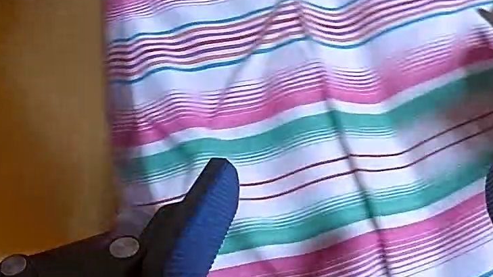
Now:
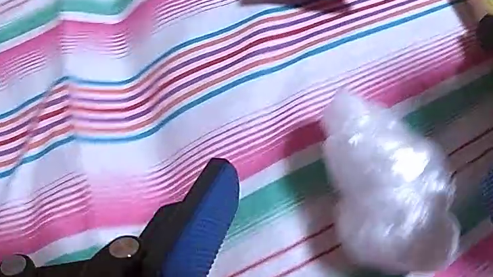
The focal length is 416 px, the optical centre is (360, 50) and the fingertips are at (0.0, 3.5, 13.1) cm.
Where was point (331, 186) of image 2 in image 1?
out of view
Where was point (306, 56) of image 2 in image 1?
[471, 7]
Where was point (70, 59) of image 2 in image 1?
out of view
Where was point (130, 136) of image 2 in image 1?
[344, 45]
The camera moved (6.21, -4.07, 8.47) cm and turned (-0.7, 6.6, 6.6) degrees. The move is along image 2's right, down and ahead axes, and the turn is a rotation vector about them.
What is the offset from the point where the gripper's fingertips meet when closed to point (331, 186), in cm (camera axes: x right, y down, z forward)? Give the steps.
In image 1: out of view, so can't triangulate
Depth by eye ≈ 15.6 cm
Right of the camera ≈ -1.1 cm
Down from the camera ≈ 5.3 cm
From the fingertips = (right, down, depth) - fingertips = (-1.1, 5.3, 15.6) - (0.0, 3.5, 13.1) = (-1.1, 1.8, 2.5) cm
If I closed now, would that point be between the fingertips? no
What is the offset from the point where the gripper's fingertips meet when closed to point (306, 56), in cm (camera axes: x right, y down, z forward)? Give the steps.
In image 1: (471, 7)
Lens distortion: small
With the camera's turn undone = (471, 7) rotated by (0.7, -6.6, -6.6) degrees = (415, -7)
Shift in x = 415 - 306 = 109 px
Pixels from centre = 415 - 360 = 55 px
Depth = (focal length * move right - pixels from centre * move ahead) / shift = (416 * 6.21 - 55 * 8.47) / 109 = (2583.36 - 465.85) / 109 = 2117.51 / 109 = 19.4 cm
Right of the camera = (x - centre x) * depth / focal length = (306 - 360) * 19.4 / 416 = -2.5 cm
Down from the camera = (y - centre y) * depth / focal length = (56 - 50) * 19.4 / 416 = 0.3 cm
From the fingertips = (right, down, depth) - fingertips = (-2.5, 0.3, 19.4) - (0.0, 3.5, 13.1) = (-2.5, -3.2, 6.3) cm
If I closed now, would that point be between the fingertips? no
